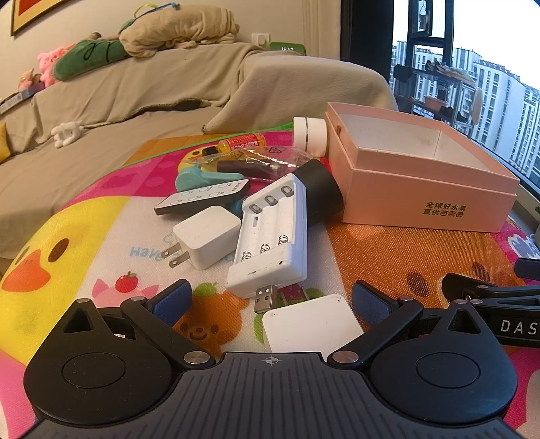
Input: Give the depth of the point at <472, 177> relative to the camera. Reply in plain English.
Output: The depth is 169 mm.
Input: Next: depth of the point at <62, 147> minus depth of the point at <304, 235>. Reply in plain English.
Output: It's 514 mm deeper.
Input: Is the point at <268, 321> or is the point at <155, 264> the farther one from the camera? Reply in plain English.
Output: The point at <155, 264>, by depth.
